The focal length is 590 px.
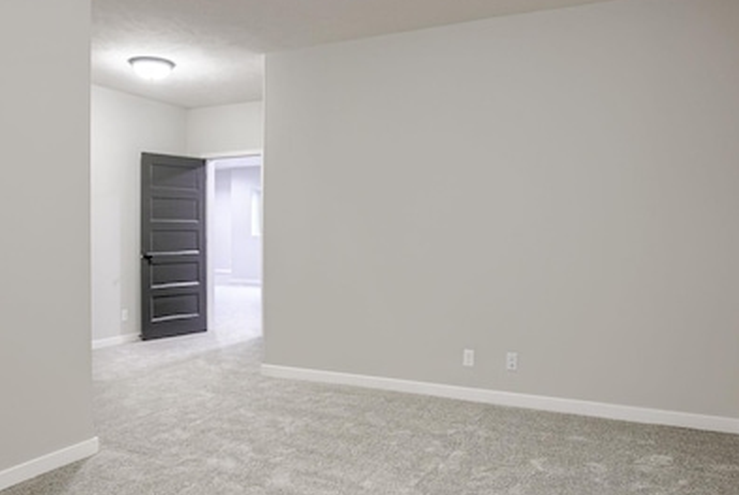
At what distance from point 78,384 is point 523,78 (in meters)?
3.48

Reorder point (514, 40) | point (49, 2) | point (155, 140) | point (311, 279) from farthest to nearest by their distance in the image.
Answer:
1. point (155, 140)
2. point (311, 279)
3. point (514, 40)
4. point (49, 2)

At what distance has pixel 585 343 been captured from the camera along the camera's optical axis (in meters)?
4.03

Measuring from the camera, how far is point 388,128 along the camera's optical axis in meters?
4.64

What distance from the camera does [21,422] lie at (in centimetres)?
288

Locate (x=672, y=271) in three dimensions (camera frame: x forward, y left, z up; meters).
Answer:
(3.80, -1.94, -0.16)

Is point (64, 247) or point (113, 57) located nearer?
point (64, 247)

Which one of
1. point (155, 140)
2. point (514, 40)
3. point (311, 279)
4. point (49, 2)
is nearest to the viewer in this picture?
point (49, 2)

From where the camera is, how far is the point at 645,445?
3.43 metres

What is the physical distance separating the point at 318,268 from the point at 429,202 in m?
1.12

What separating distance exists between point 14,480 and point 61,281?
100 centimetres

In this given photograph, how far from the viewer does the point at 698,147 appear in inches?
146

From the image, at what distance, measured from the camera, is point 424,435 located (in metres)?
3.57

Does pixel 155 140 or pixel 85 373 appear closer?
pixel 85 373

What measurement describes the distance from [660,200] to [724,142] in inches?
19.2

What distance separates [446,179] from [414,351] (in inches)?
52.9

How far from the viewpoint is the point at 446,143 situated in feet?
14.6

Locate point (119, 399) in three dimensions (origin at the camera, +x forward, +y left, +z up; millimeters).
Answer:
(4292, 1859, -1132)

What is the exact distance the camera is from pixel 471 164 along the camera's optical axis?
172 inches

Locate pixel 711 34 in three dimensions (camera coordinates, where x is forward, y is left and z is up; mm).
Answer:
(3681, -2113, 1312)

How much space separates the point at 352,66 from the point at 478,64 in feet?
3.44

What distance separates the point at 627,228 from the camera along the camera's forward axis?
3.91 m
